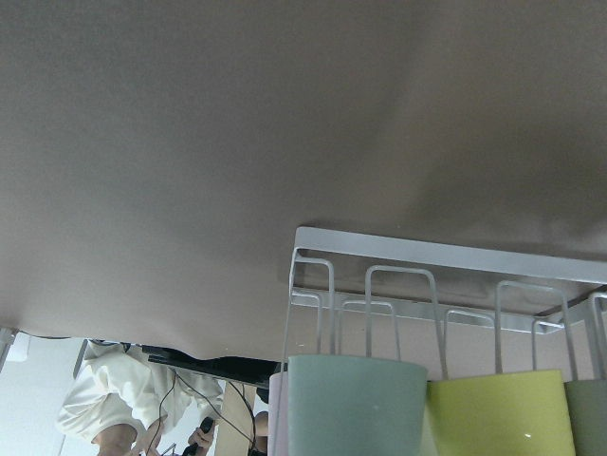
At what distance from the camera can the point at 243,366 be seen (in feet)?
2.678

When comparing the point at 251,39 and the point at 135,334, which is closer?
the point at 251,39

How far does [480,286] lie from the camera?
334mm

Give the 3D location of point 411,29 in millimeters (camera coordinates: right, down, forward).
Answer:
(34, -64, 140)

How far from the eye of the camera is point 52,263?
40.5cm

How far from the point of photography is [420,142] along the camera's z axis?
190 millimetres

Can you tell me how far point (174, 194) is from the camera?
258 mm

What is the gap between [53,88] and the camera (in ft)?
0.606

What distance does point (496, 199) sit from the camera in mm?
225

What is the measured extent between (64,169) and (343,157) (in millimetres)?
158

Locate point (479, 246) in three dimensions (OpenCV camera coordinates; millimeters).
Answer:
(109, 10, 275)

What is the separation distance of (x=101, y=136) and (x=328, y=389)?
16.4 centimetres

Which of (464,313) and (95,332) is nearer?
(464,313)

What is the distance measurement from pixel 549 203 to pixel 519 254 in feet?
0.197

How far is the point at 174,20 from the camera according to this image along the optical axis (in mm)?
147

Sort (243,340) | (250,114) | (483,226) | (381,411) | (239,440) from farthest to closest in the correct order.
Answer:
(239,440) > (243,340) > (483,226) > (381,411) > (250,114)

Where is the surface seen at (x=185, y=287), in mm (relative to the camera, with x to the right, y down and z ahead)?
(-115, 55, 428)

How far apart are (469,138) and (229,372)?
72.4cm

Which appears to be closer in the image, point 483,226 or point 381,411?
point 381,411

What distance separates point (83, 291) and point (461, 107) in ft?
1.473

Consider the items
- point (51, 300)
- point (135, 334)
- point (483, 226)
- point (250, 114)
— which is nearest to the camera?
point (250, 114)

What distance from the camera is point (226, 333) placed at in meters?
0.607
